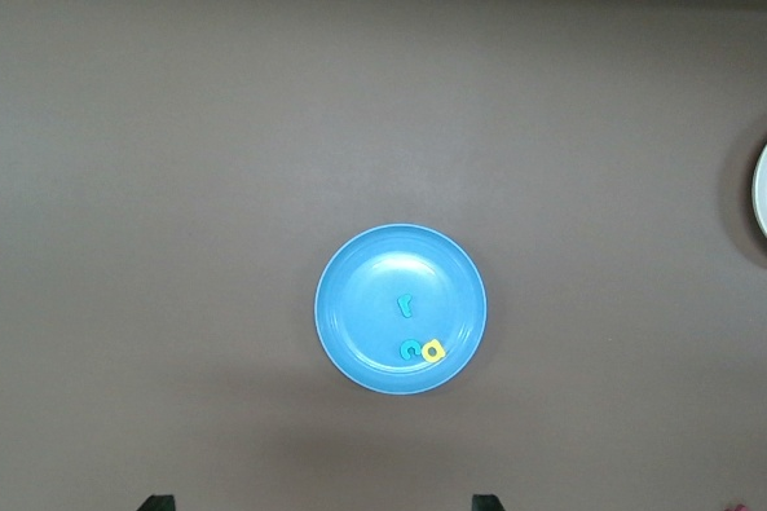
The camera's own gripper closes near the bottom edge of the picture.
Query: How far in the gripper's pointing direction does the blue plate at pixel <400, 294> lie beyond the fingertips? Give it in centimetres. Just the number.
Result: 43.7
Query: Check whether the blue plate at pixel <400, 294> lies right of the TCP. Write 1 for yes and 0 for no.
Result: 1
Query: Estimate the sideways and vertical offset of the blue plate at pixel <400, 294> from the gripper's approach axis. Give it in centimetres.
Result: right: 6.1 / up: 5.0
